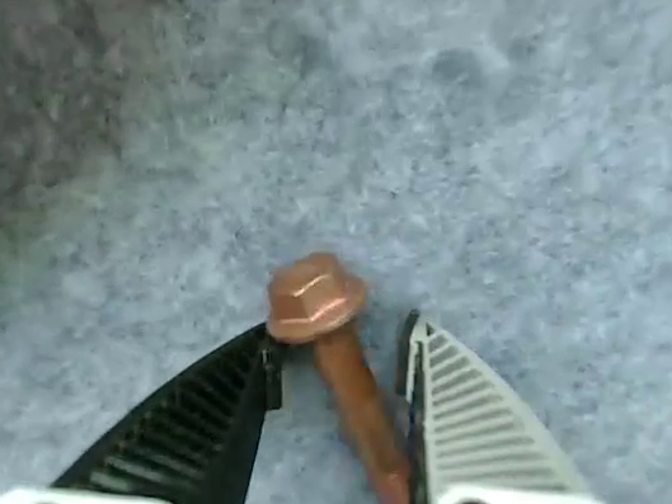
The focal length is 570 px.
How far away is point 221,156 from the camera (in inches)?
4.11

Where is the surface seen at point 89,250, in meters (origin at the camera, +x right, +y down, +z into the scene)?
(-0.047, 0.000, 0.109)

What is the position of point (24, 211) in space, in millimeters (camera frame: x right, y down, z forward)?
(-59, -8, 106)

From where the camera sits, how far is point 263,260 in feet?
0.36

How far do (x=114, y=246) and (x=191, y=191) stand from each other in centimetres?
1.9

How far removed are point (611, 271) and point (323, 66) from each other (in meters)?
0.07

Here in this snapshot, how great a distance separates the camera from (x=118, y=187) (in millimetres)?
105

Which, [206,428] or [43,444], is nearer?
[206,428]

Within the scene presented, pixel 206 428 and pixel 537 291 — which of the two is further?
pixel 537 291

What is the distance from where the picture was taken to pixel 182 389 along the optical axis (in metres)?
0.10

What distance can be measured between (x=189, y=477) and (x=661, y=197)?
0.316ft

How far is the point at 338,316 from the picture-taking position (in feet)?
0.32

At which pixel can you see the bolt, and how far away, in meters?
(329,325), 0.097 meters

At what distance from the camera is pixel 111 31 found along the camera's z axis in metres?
0.10

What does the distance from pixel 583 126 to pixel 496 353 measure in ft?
0.15

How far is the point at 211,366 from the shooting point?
107 mm

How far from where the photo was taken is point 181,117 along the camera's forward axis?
0.10 meters
